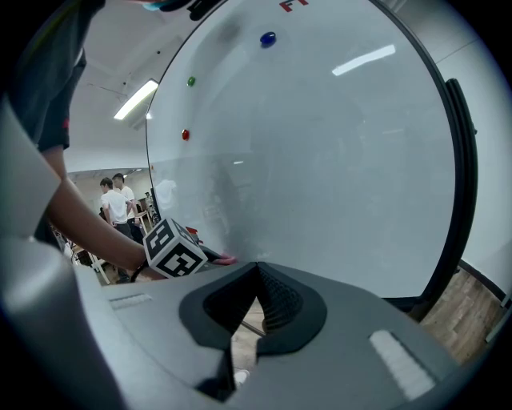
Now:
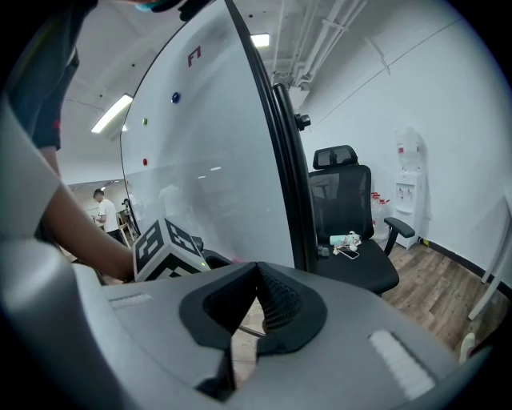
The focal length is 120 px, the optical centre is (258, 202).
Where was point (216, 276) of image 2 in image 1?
on the gripper
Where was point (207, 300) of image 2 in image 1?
on the gripper
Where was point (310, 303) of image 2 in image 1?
on the gripper
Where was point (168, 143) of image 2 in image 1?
[244, 98]
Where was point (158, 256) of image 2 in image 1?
moved
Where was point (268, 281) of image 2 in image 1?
on the gripper
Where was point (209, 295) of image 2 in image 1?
on the gripper
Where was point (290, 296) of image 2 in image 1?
on the gripper
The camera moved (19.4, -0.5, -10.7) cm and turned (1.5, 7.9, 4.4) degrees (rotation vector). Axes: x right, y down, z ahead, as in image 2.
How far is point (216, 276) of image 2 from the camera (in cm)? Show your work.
In image 1: it moves with the camera, so can't triangulate
Estimated depth ≈ 7.2 cm
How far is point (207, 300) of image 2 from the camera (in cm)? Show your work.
In image 1: it moves with the camera, so can't triangulate
Estimated depth ≈ 5.1 cm
